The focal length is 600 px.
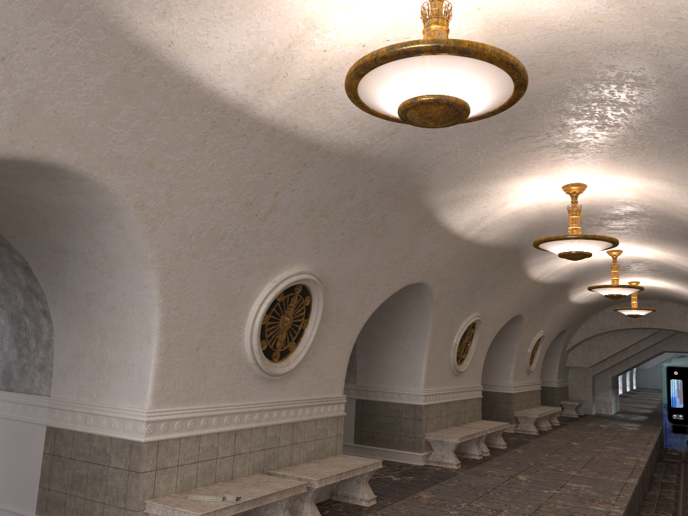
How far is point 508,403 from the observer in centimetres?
1516

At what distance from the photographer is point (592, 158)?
648 cm

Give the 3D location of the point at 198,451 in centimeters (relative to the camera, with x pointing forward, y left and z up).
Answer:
(542, 132, -176)

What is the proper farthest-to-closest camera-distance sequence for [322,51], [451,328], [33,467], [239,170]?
[451,328]
[33,467]
[239,170]
[322,51]

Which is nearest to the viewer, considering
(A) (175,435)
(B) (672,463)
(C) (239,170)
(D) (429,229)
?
(C) (239,170)

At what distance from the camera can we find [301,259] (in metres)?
6.21

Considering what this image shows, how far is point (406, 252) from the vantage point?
7809mm

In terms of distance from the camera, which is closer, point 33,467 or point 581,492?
point 33,467

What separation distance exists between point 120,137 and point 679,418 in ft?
53.8

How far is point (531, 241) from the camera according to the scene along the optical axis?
10.0m

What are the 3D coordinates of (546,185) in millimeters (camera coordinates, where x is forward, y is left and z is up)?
(7540, -2563, 914)

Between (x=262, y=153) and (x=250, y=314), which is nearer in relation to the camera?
(x=262, y=153)

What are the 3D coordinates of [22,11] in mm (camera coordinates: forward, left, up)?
(3009, 1623, 1247)

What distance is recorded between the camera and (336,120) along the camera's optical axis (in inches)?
194

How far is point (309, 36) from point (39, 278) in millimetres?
3422

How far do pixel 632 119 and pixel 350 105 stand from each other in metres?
2.48

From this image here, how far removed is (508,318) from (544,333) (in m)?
3.99

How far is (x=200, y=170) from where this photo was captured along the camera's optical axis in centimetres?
454

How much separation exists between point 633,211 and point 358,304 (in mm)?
4232

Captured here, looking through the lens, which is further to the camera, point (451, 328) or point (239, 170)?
point (451, 328)

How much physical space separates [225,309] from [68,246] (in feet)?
4.76

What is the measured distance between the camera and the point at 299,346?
670 centimetres

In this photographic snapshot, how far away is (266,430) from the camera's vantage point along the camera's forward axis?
6296 millimetres
